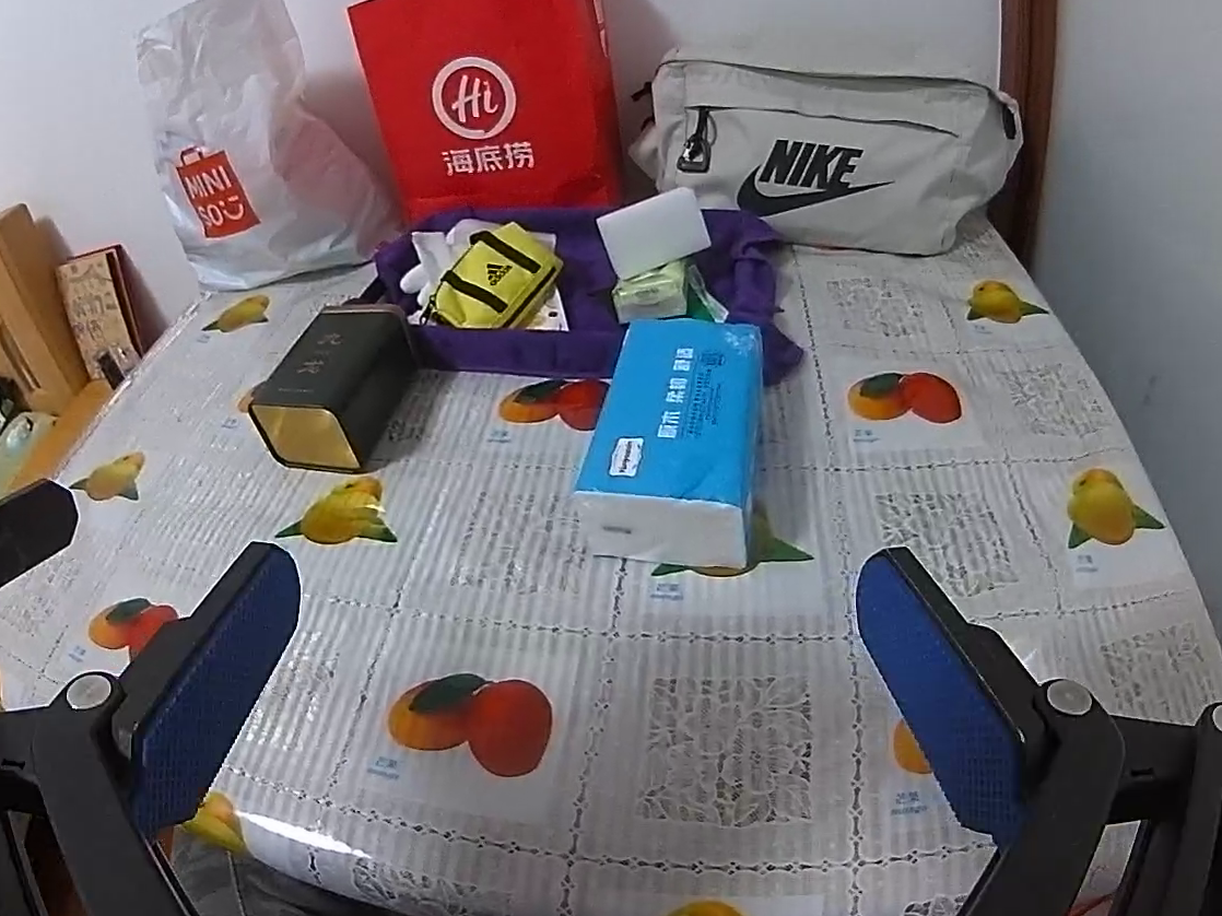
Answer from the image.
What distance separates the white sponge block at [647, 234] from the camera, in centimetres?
I'd say 53.3 cm.

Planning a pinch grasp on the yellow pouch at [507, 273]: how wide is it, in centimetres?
I'd put it at 7.6 cm.

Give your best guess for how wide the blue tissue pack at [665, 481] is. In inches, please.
Around 3.5 in, I'd say.

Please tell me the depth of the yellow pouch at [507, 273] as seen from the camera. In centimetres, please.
Depth: 54.4 cm.

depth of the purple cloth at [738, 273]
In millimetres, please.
Close to 533 mm.

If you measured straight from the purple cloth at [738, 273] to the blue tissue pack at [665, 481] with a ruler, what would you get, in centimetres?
About 25.4 cm.

